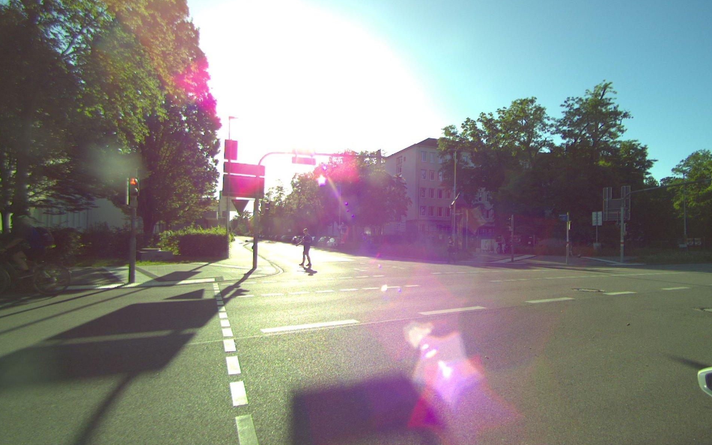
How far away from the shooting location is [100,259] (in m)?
15.8

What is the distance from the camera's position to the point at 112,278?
11036mm

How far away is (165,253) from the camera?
19.2 meters

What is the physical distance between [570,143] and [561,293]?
36.2m

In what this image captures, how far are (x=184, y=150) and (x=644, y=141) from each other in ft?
185

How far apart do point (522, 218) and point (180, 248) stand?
35.8m

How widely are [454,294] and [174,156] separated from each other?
2078cm

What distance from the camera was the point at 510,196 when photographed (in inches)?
1627

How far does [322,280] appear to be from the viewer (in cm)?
1160

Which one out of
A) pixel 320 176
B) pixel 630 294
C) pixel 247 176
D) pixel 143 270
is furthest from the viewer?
pixel 320 176

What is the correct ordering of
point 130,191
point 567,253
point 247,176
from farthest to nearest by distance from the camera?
point 567,253 > point 247,176 > point 130,191

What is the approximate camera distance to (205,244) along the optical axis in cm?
2262

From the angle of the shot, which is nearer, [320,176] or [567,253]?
[567,253]

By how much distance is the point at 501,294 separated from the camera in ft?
27.7

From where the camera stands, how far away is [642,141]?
162 feet

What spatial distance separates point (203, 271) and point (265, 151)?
6.61 m

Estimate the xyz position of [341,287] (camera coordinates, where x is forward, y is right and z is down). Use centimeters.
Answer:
(940, -36, 159)

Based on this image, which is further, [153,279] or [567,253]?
[567,253]

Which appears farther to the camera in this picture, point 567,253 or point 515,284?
point 567,253

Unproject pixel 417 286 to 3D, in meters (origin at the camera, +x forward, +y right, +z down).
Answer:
(9.77, 1.64, 1.64)

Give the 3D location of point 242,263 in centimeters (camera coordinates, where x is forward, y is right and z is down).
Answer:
(1703, -524, 183)

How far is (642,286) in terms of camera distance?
32.3ft

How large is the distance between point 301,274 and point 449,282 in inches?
202
